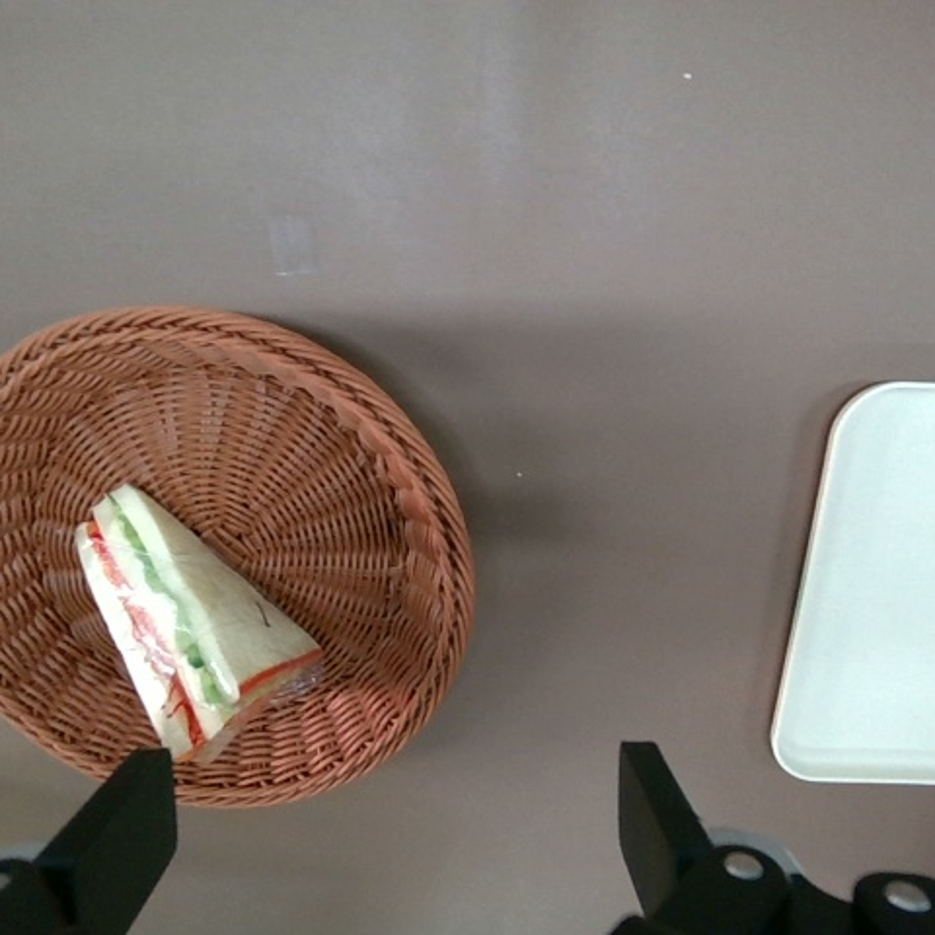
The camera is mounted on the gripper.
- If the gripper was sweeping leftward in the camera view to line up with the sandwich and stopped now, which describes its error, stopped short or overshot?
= stopped short
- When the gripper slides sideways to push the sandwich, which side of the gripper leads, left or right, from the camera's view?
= left
